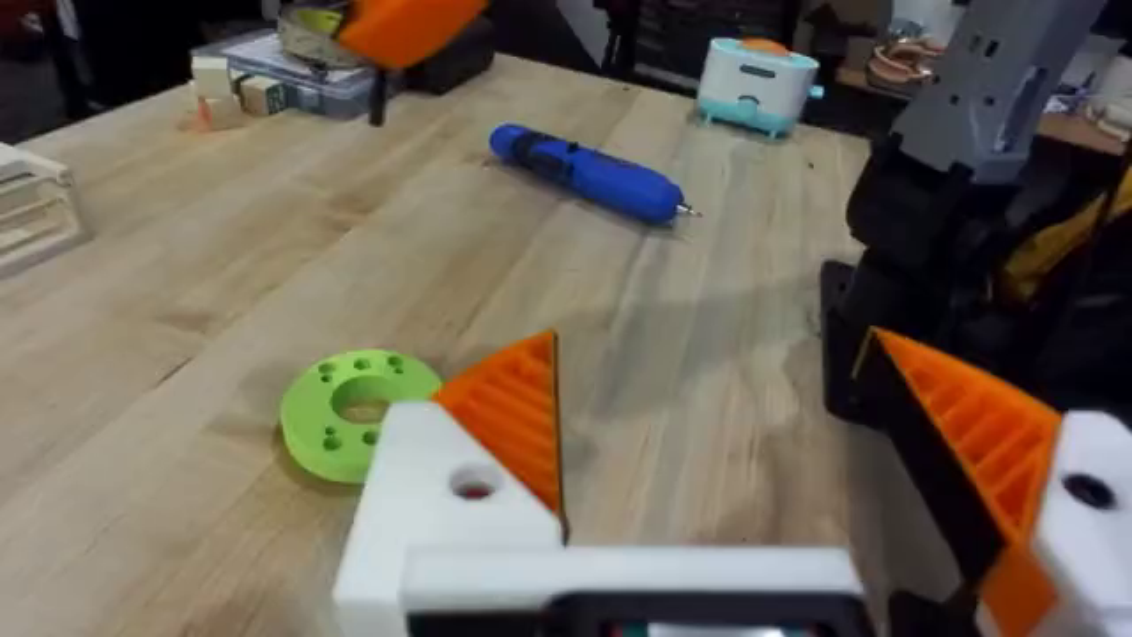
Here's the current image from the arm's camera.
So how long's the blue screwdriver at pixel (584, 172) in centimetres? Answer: 21.3 centimetres
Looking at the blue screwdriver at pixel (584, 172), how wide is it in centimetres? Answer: 4.3 centimetres
